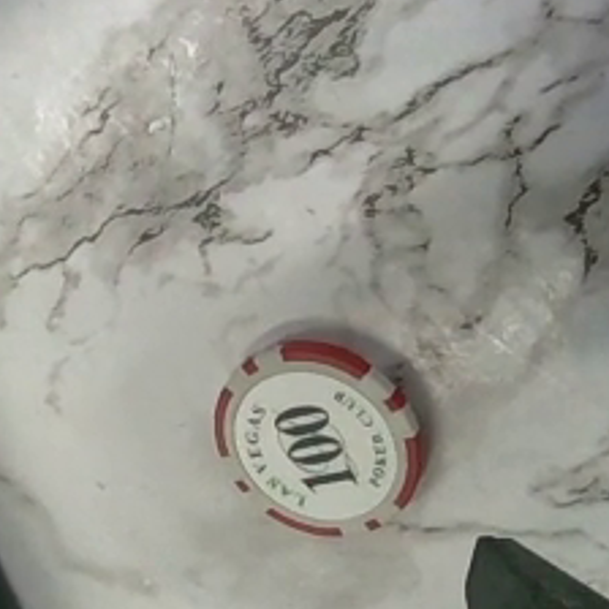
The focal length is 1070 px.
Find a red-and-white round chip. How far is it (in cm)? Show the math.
Location: (319, 439)
Edges: (239, 371), (402, 506)
Apparent span = √((402 − 239)² + (506 − 371)²) = 212 px
Physical span ≈ 3.9 cm
Distance from the camera = focal length × physical span / apparent span = 1070 × 3.9 / 212 = 19.7 cm
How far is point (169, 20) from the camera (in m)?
0.175
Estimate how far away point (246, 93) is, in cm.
17.6
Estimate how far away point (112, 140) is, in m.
0.190
